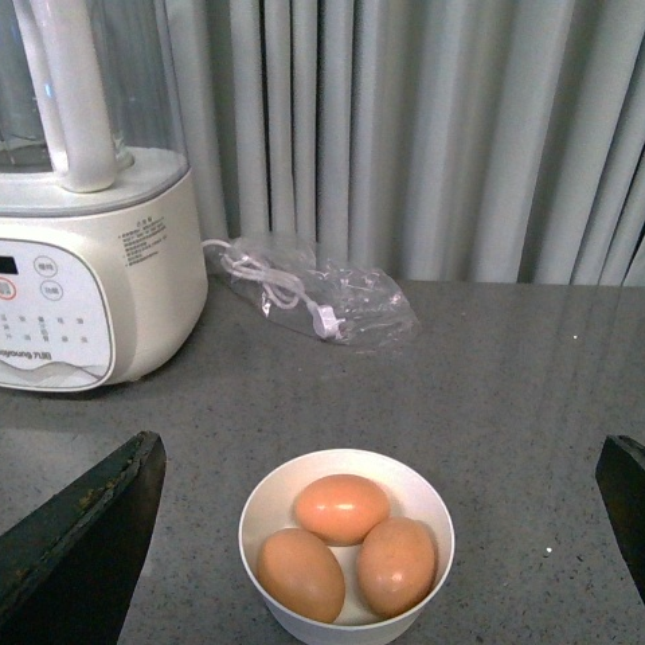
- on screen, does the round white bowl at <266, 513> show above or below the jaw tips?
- Below
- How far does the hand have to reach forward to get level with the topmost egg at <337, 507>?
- 14.4 centimetres
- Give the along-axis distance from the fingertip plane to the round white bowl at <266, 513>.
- 14.4 centimetres
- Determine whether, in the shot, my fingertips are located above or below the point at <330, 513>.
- Above
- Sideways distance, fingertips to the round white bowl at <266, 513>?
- Left: 4.5 centimetres
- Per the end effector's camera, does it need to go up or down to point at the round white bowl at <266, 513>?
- Down
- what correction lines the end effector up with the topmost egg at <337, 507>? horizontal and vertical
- Left: 0.3 centimetres, down: 17.8 centimetres
